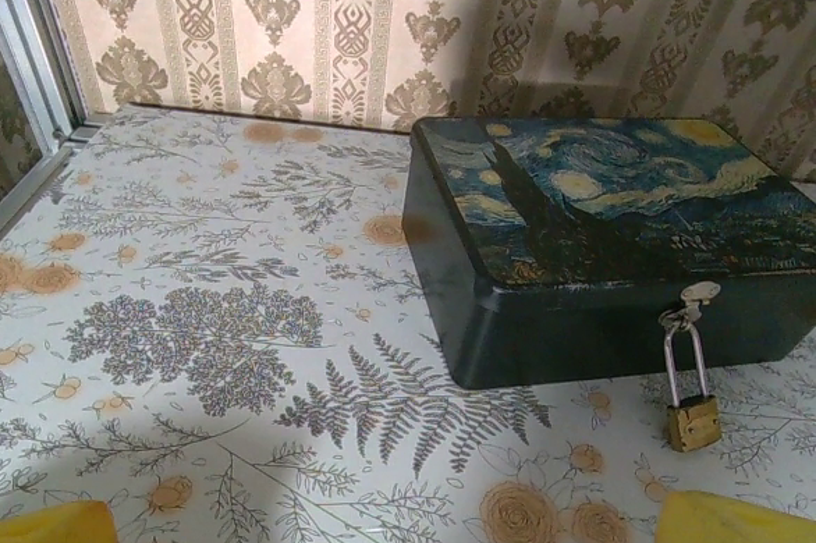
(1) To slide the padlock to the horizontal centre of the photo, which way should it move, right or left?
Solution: left
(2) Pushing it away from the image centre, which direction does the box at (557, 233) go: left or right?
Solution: right
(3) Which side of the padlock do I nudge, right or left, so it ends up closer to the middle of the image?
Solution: right
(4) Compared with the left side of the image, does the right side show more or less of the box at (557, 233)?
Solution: more
